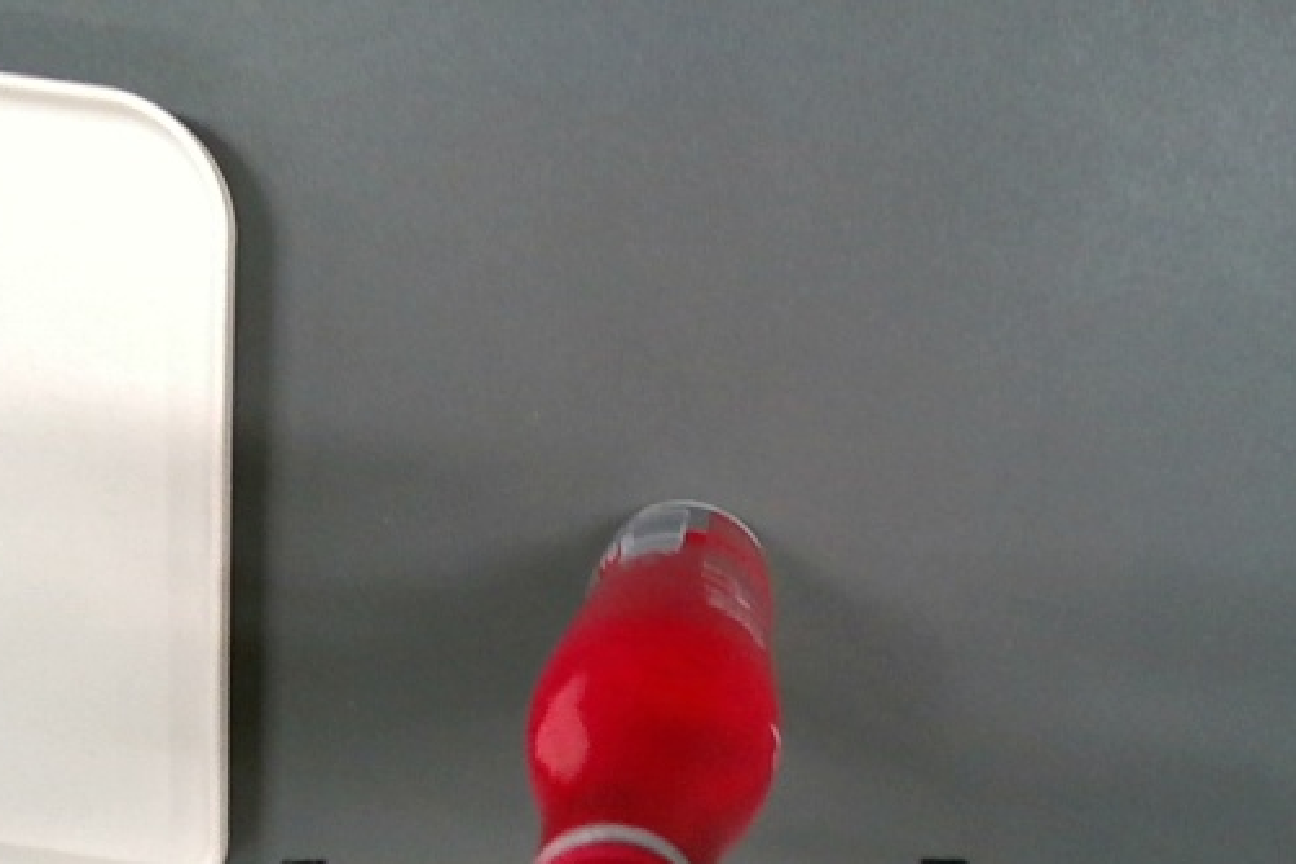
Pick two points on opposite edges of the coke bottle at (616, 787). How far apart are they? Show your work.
Physical size: about 4.4 cm
Edge pixels: (531, 778), (763, 803)
Size in pixels = sqrt((763 - 531)^2 + (803 - 778)^2) = 233 px
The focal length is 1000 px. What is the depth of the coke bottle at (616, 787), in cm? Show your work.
Depth = focal length * physical size / size in pixels = 1000 * 4.4 / 233 = 18.9 cm
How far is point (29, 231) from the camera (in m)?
0.292
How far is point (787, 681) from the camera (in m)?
0.319
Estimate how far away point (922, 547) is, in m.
0.306
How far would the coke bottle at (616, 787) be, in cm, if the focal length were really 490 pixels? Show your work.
Depth = focal length * physical size / size in pixels = 490 * 4.4 / 233 = 9.3 cm
